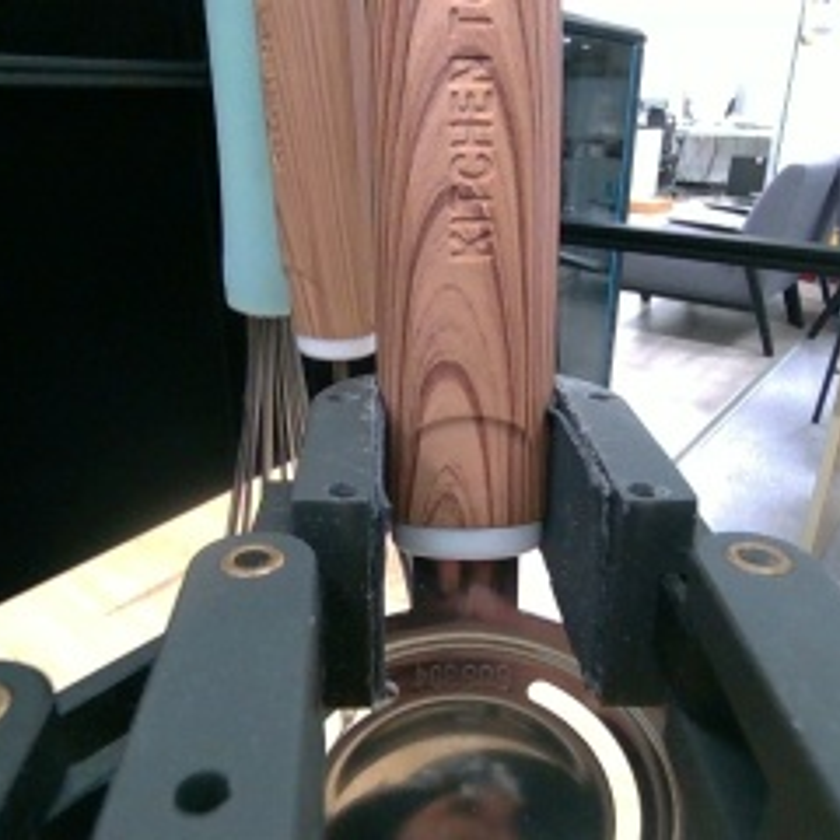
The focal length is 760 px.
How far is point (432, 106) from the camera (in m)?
0.09
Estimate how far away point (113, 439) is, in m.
1.30
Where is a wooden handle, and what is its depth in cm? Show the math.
Location: (467, 64)
Edges: (379, 280), (554, 280)
Apparent size = 554 - 379 = 175 px
Actual size ~ 2.3 cm
Distance = focal length * actual size / apparent size = 760 * 2.3 / 175 = 10.0 cm
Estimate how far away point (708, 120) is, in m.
4.68
